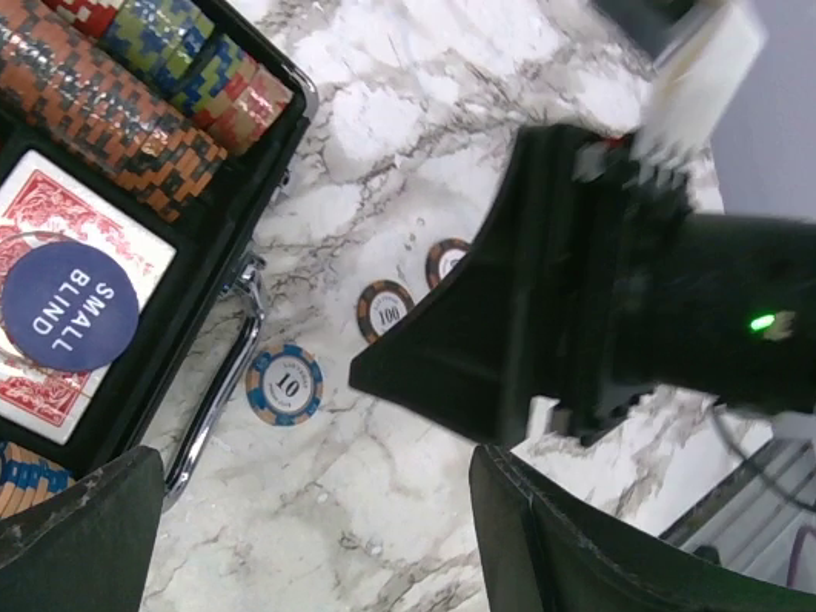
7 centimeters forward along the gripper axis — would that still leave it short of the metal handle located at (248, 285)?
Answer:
Yes
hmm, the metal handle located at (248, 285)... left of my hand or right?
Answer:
Left
